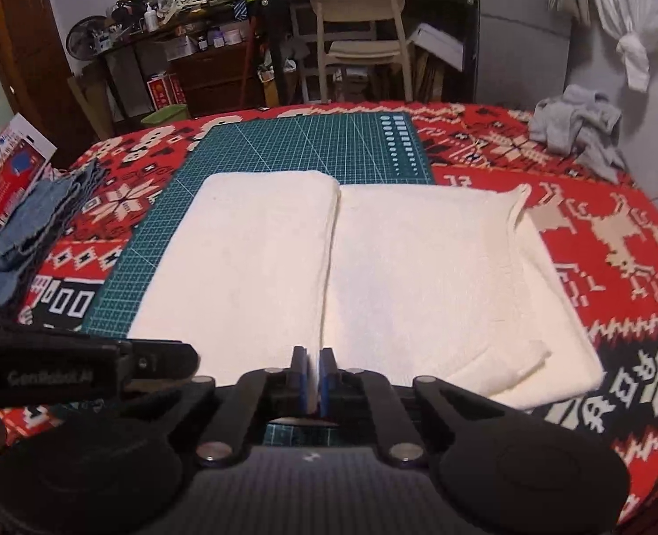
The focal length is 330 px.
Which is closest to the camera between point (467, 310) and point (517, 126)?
Closer: point (467, 310)
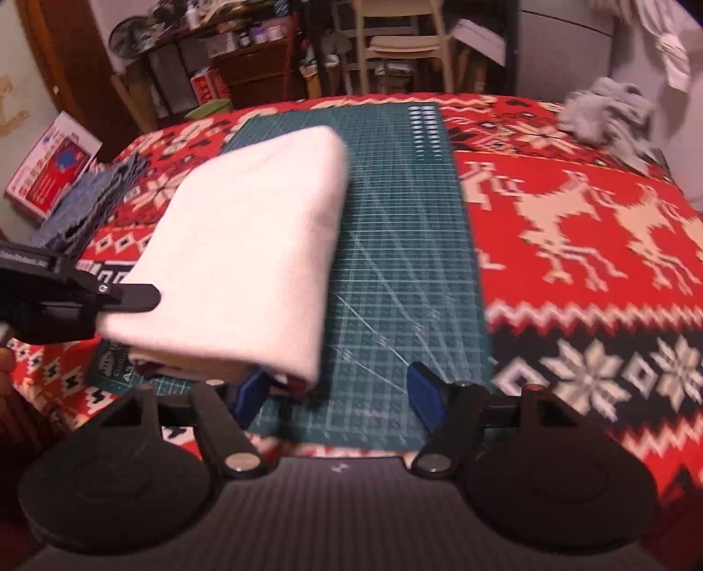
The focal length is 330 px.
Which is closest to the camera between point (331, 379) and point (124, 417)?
Closer: point (124, 417)
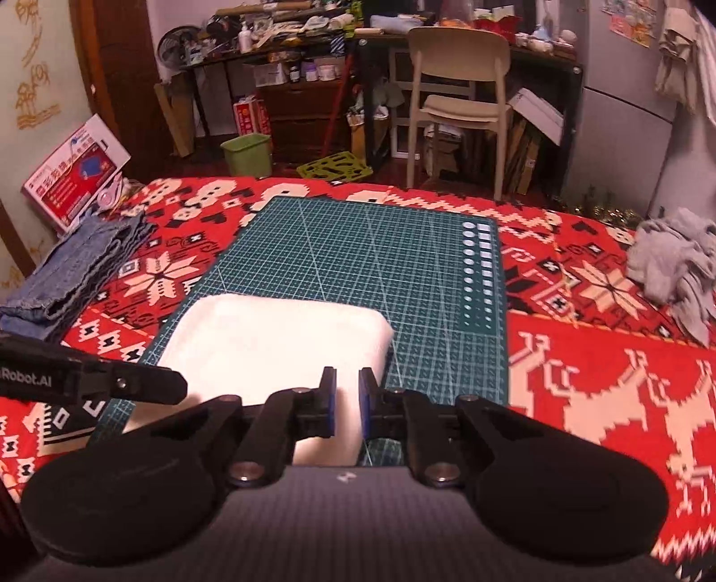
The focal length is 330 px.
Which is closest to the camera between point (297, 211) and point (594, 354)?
Closer: point (594, 354)
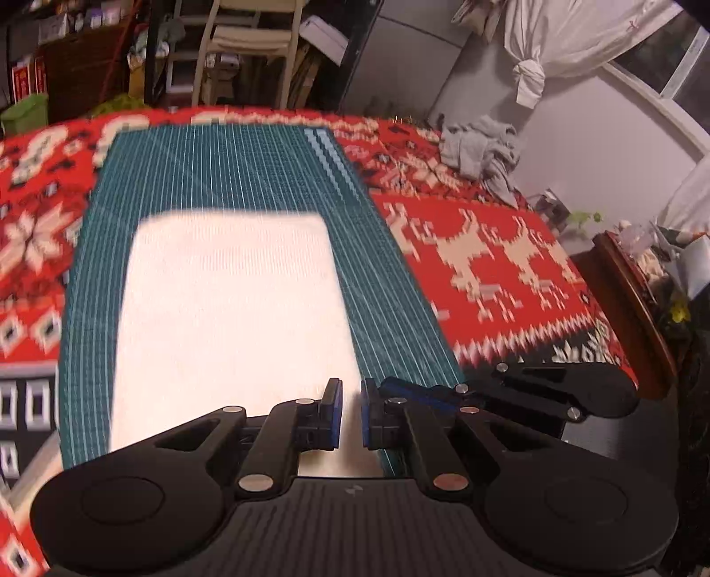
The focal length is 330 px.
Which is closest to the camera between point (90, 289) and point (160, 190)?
Closer: point (90, 289)
